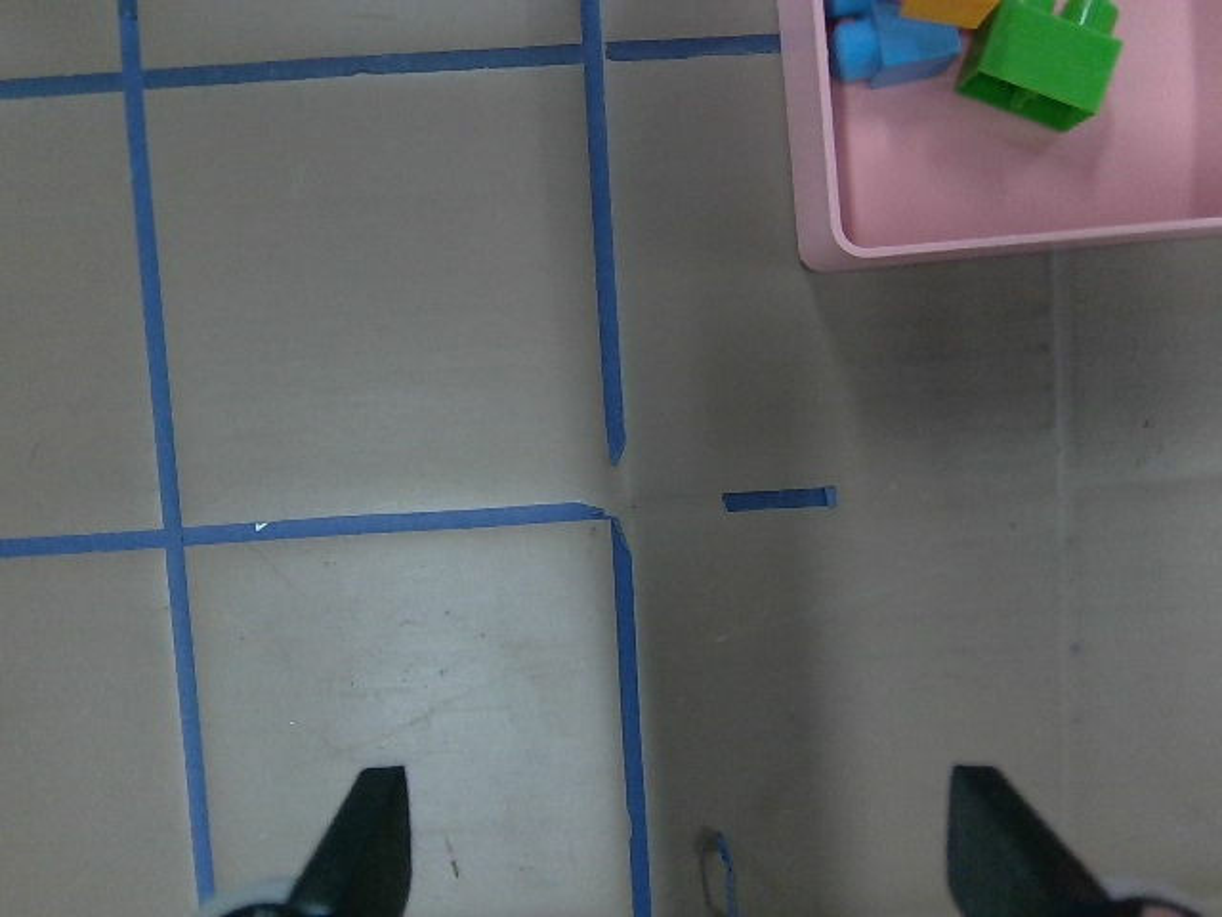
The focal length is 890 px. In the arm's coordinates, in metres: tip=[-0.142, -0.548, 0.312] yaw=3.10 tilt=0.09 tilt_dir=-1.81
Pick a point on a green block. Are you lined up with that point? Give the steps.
Green block: pixel (1041, 65)
Spot straight below the gripper: (633, 556)
Gap right in the picture ≈ 0.200 m
Gap up in the picture ≈ 0.241 m
Picture right, in the arm's axes = (cos(yaw), sin(yaw)) = (cos(3.10), sin(3.10)) = (-0.999, 0.042)
Picture up, in the arm's axes = (-sin(yaw), cos(yaw)) = (-0.042, -0.999)
Move = gap right · picture right + gap up · picture up = 0.200 · (-0.999, 0.042) + 0.241 · (-0.042, -0.999) = (-0.210, -0.232) m
Goal = tip + move = (-0.142, -0.548) + (-0.210, -0.232) = (-0.352, -0.780) m
Length of the move = √((-0.210)² + (-0.232)²) = 0.313 m
Lined up (within 0.02 m)? 0.313 ≥ 0.02, so no
